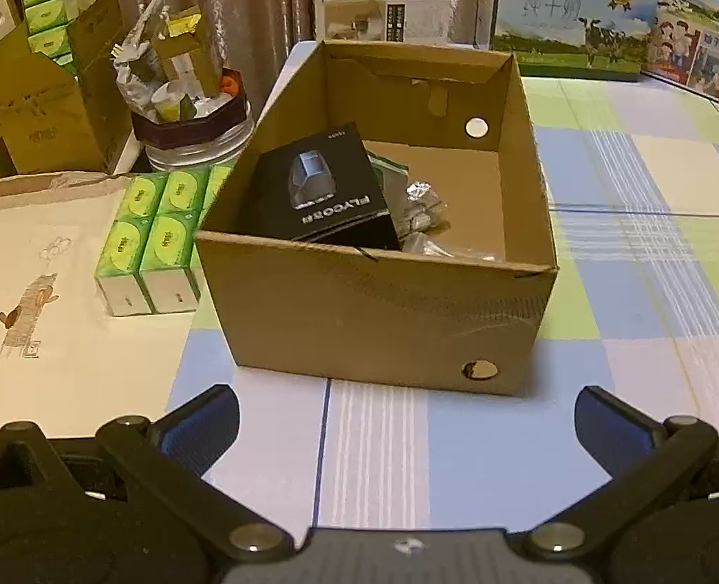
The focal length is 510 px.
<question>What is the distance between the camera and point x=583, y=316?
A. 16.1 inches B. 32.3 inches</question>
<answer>A</answer>
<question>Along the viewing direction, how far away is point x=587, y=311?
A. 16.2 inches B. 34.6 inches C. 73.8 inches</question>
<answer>A</answer>
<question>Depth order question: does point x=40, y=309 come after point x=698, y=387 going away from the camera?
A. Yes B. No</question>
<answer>A</answer>
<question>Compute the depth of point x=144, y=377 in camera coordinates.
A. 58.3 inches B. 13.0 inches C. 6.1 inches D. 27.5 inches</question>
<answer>D</answer>
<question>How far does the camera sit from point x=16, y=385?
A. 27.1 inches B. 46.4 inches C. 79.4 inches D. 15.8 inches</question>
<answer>A</answer>
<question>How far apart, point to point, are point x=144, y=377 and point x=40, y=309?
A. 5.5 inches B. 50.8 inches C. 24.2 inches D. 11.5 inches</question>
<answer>D</answer>
